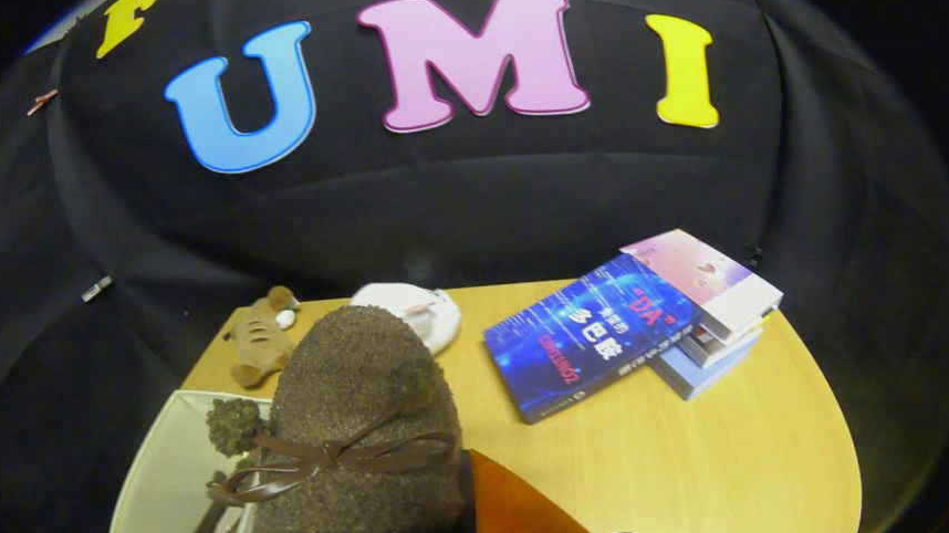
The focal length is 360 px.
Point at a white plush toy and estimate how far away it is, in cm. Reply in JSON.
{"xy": [421, 305], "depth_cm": 47.7}
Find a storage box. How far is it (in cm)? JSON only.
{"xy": [180, 469], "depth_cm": 30.7}
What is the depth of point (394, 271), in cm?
76.4
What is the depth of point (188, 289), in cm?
79.5
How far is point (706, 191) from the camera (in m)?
0.627
